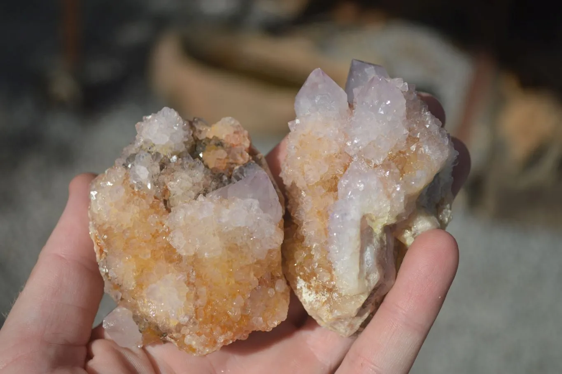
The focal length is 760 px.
The width across the mineral specimen @ (x=360, y=190) works out to 0.052 m.
A ruler laid along the mineral specimen @ (x=360, y=190) would read about 0.080 m.
Along the camera's viewing axis, the mineral specimen @ (x=360, y=190) is 0.220 m out.
The camera sees the lavender crystal point @ (x=362, y=76) at a depth of 0.240 m.
